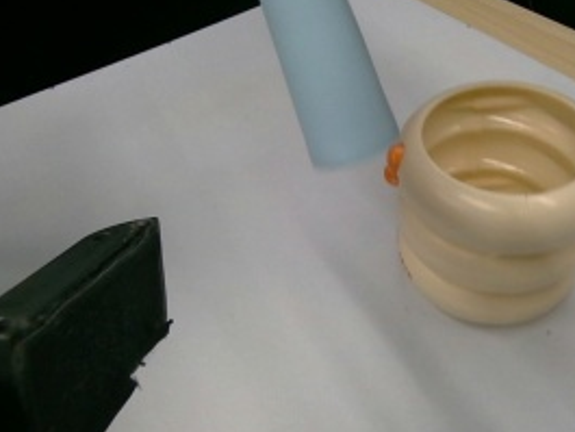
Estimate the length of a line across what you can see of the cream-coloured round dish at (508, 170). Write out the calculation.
Actual size ≈ 12.5 cm
Edge pixels: (507, 83), (507, 322)
Size in the image = 322 − 83 = 239 px
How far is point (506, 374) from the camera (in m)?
0.242
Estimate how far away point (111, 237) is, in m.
0.078
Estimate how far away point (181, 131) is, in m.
0.406
